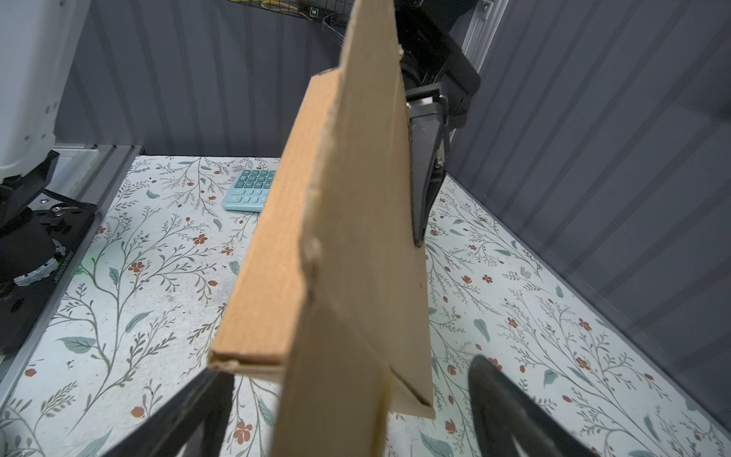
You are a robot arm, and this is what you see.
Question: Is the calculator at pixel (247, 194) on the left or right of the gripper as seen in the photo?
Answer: Left.

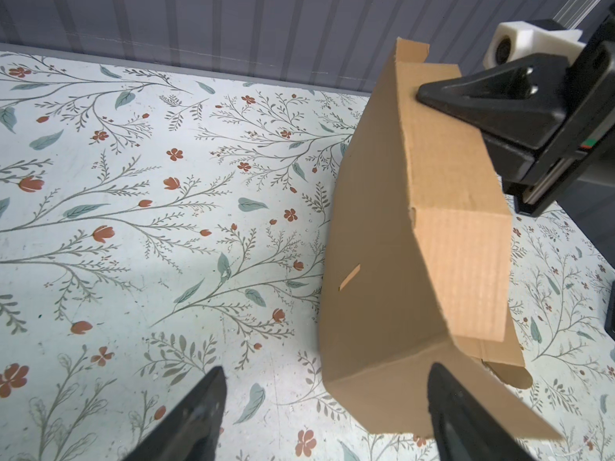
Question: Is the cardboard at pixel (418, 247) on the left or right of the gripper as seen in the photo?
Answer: Right.

